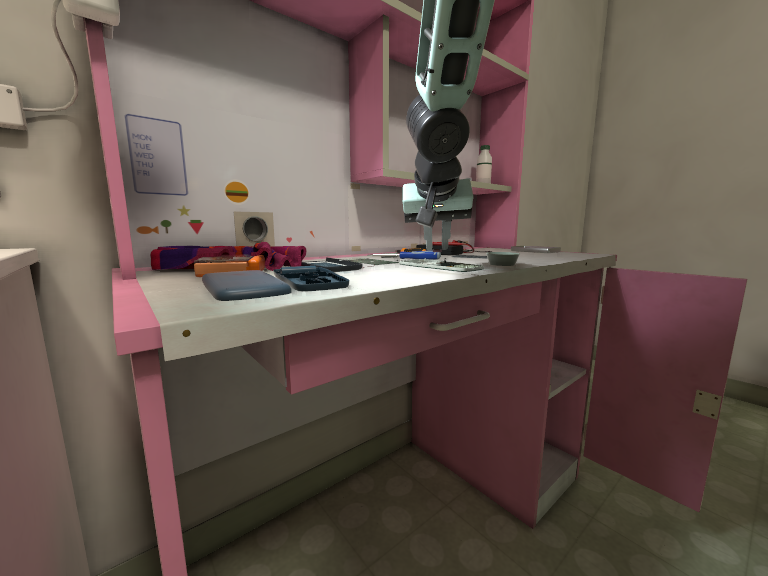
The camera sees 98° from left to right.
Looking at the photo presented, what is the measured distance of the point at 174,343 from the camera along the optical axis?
0.862 feet

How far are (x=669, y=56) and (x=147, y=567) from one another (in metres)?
2.65

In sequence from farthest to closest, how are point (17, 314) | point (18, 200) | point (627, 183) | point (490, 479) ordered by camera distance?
point (627, 183)
point (490, 479)
point (18, 200)
point (17, 314)

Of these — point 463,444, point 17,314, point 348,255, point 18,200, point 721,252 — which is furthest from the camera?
point 721,252

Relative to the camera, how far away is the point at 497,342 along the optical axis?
88.0 centimetres

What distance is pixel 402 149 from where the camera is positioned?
0.96 metres

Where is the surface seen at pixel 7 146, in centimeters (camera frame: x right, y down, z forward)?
(-58.0, -21.8, 51.0)

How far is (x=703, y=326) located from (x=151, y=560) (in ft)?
4.38

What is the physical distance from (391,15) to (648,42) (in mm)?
1671

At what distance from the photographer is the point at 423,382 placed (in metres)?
1.12

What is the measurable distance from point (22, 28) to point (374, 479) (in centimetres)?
123.7

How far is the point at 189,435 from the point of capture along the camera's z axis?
0.71 metres

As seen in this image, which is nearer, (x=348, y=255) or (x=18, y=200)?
(x=18, y=200)

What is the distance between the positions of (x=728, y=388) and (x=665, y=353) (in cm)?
117.8

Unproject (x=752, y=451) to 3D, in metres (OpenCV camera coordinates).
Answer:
(1.292, 0.573, 1.161)

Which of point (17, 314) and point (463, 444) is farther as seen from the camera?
point (463, 444)

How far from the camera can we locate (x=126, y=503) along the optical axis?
677 millimetres

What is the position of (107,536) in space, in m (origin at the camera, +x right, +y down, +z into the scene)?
(-0.555, 0.499, 0.665)

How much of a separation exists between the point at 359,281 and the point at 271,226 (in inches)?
15.34

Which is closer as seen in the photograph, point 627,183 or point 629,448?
point 629,448

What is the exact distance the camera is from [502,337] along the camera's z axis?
86.6cm

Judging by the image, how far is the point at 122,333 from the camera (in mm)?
243

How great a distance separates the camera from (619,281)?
877mm
